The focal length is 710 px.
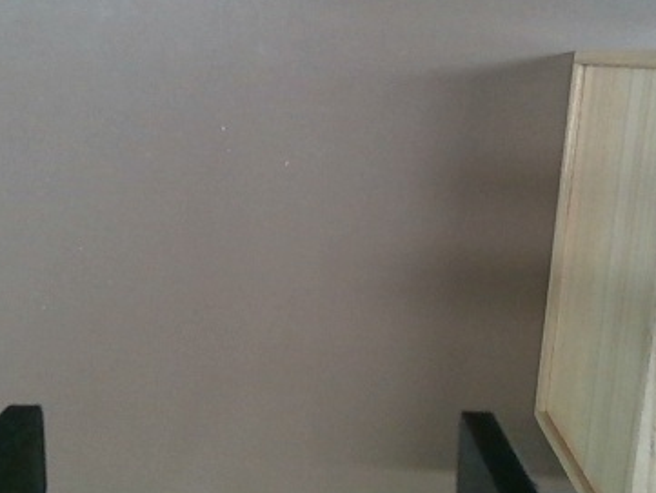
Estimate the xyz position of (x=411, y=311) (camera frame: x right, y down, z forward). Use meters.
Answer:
(0.078, 0.060, 0.672)

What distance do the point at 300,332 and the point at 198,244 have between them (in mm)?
127

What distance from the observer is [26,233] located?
2.151ft

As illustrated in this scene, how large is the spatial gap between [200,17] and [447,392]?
16.46 inches

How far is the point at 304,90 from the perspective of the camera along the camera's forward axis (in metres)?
0.621

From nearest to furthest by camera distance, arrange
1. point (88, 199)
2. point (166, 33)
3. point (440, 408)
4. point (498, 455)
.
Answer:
point (498, 455)
point (166, 33)
point (88, 199)
point (440, 408)

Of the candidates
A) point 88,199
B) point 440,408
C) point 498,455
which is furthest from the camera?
point 440,408

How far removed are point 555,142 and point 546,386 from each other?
0.226 meters

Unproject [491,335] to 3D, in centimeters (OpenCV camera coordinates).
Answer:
(15.3, 8.2, 67.7)

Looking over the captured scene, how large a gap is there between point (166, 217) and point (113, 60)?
5.91 inches

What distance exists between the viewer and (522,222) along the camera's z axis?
25.59 inches

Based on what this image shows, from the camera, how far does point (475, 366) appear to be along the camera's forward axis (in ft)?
2.249

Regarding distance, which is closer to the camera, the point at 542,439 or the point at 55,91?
the point at 55,91

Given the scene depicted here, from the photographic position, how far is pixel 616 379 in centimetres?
50.8

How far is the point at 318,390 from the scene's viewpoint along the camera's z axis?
0.693 metres

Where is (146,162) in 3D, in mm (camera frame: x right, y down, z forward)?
(-168, -77, 638)

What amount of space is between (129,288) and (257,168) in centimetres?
16.9

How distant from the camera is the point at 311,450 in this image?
0.709 m

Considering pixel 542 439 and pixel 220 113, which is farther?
pixel 542 439

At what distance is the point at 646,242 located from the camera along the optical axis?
1.523ft

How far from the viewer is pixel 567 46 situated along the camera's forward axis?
24.01 inches

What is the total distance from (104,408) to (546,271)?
17.49 inches
